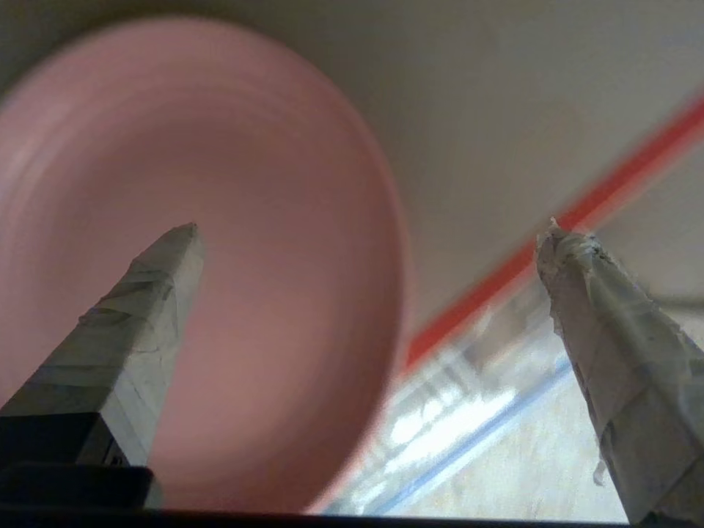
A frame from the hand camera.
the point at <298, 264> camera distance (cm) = 17.5
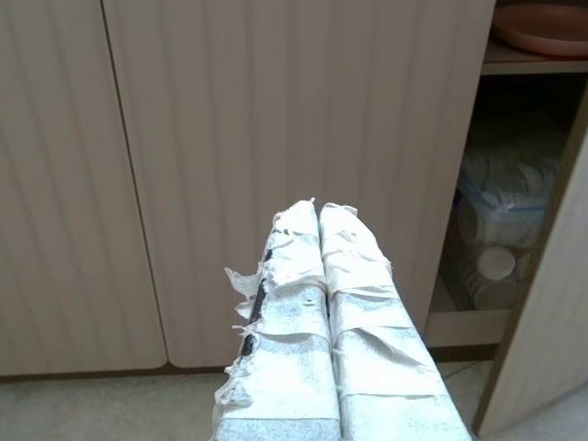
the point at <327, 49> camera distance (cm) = 63.2
